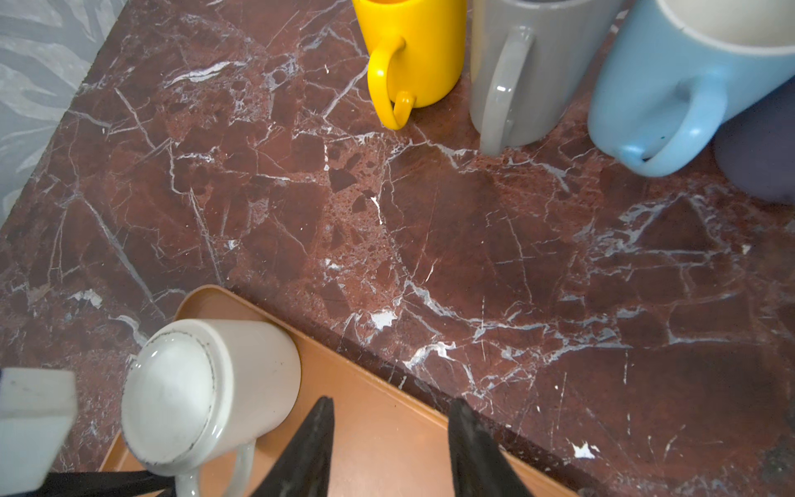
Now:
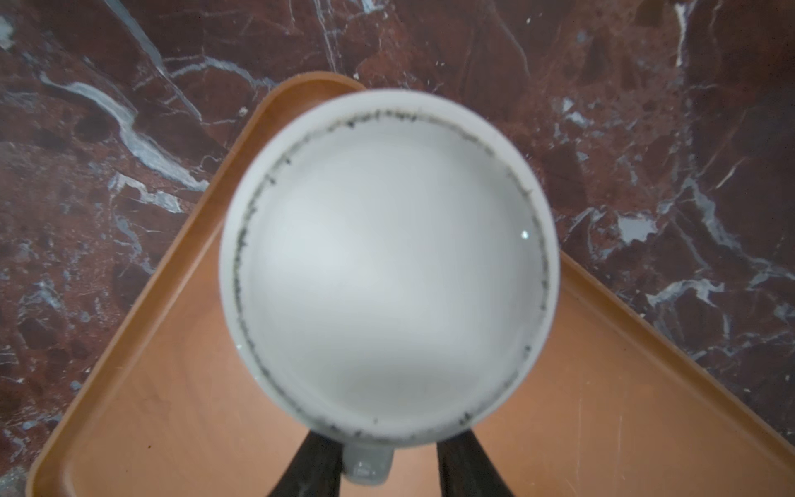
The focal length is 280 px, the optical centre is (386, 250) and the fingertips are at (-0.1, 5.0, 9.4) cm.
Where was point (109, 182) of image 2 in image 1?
[126, 359]
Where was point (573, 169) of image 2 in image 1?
[338, 293]
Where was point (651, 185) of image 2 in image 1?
[385, 290]
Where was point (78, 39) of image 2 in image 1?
[123, 296]
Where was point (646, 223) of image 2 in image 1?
[389, 314]
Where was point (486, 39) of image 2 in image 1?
[283, 243]
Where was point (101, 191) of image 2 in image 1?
[122, 364]
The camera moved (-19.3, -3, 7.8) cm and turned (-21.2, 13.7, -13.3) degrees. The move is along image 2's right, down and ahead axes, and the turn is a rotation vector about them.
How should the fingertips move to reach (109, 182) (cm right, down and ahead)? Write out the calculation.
Same point in image 1: (126, 359)
Lens distortion: small
With the camera's turn undone = (126, 359) rotated by (21.2, -13.7, 13.3) degrees = (-33, 180)
Disparity in x = -33 − 109 = -142 px
Pixels from centre = -33 − 386 = -419 px
Depth = (focal length × move right − pixels from centre × move ahead) ÷ disparity = (280 × (-19.3) − (-419) × 7.8) ÷ (-142) = (-5404 − (-3268.2)) ÷ (-142) = -2135.8 ÷ (-142) = 15.0 cm
Right of the camera ≈ -14.9 cm
Down from the camera ≈ -3.5 cm
From the fingertips = (right, down, depth) − fingertips = (-14.9, -3.5, 15.0) − (-0.1, 5.0, 9.4) = (-14.8, -8.5, 5.6) cm
Would the fingertips close on that exact spot? no
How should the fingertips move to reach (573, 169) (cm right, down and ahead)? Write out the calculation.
Same point in image 1: (338, 293)
Lens distortion: small
With the camera's turn undone = (338, 293) rotated by (21.2, -13.7, 13.3) degrees = (266, 166)
Disparity in x = 266 − 573 = -307 px
Pixels from centre = 266 − 386 = -120 px
Depth = (focal length × move right − pixels from centre × move ahead) ÷ disparity = (280 × (-19.3) − (-120) × 7.8) ÷ (-307) = (-5404 − (-936)) ÷ (-307) = -4468 ÷ (-307) = 14.6 cm
Right of the camera ≈ 9.8 cm
Down from the camera ≈ -4.0 cm
From the fingertips = (right, down, depth) − fingertips = (9.8, -4.0, 14.6) − (-0.1, 5.0, 9.4) = (9.9, -9.0, 5.2) cm
Would the fingertips close on that exact spot? no
